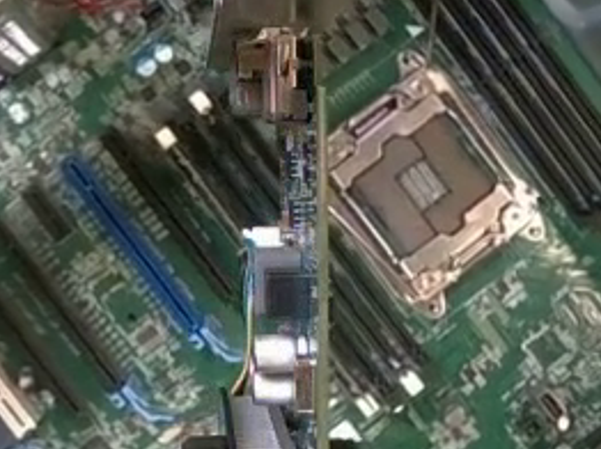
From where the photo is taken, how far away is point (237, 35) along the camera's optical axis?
0.526 ft

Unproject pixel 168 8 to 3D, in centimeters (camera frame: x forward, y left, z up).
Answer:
(37.9, 5.6, 9.2)

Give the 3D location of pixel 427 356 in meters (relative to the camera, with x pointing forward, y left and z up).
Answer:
(0.401, -0.054, -0.056)

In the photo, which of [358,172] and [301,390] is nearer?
[301,390]

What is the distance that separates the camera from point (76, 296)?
381mm

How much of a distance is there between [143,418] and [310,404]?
24.8cm

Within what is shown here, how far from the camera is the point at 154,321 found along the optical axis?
1.271ft

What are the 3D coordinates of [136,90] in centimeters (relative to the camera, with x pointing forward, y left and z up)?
(38.0, 7.0, 5.7)

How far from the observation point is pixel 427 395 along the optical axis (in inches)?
15.99

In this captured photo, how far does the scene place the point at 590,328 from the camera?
415 millimetres

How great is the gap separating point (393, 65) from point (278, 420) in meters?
0.260

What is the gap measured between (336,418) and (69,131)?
16.6cm

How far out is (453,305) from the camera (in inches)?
15.95

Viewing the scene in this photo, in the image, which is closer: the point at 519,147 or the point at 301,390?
the point at 301,390

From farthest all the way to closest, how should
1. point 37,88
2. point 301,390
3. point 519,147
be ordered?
1. point 519,147
2. point 37,88
3. point 301,390

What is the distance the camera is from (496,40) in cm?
40.1

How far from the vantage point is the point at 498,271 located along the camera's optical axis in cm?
40.7

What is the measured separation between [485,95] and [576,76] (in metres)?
0.043

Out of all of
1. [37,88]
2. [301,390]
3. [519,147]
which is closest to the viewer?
[301,390]

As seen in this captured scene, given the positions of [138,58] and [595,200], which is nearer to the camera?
[138,58]

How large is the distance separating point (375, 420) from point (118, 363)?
4.49 inches

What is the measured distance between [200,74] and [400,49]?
0.087 metres

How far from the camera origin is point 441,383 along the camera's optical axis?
0.407 m
